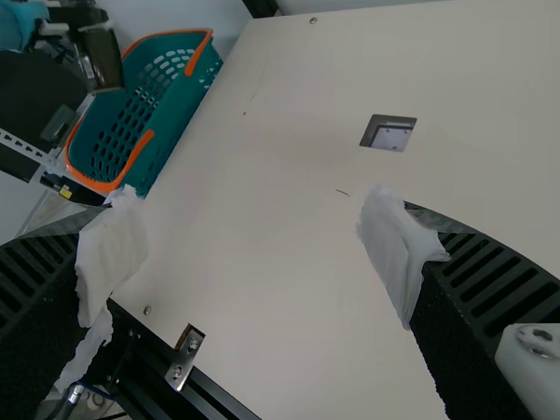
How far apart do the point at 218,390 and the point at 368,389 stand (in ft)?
0.615

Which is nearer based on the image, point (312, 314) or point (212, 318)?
point (312, 314)

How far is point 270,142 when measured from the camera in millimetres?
570

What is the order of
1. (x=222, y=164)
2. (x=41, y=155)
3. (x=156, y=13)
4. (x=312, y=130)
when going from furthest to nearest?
(x=41, y=155)
(x=156, y=13)
(x=222, y=164)
(x=312, y=130)

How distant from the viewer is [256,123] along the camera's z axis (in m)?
0.604

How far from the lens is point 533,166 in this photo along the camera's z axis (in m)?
0.372

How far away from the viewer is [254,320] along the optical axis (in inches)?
18.02

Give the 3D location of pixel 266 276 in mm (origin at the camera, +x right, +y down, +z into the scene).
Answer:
(-17, 86, 476)

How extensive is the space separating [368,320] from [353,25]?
0.459 metres

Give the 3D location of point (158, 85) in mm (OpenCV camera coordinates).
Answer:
(-296, -305, 890)

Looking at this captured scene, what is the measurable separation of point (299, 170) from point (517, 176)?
26.0 cm

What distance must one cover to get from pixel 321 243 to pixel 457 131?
20.6 cm

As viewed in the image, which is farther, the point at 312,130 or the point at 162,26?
the point at 162,26

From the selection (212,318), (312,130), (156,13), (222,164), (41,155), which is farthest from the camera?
(41,155)

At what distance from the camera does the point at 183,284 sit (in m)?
0.541

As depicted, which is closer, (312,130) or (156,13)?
(312,130)

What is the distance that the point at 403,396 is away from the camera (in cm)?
34.7

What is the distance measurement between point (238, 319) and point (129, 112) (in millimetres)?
620

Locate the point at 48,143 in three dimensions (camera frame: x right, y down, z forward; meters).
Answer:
(-0.712, -0.204, 1.111)

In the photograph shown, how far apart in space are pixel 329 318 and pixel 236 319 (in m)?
0.128

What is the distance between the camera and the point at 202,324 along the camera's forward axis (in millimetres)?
495

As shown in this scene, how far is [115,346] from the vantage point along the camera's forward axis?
541 mm

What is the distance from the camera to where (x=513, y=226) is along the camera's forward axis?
360 millimetres
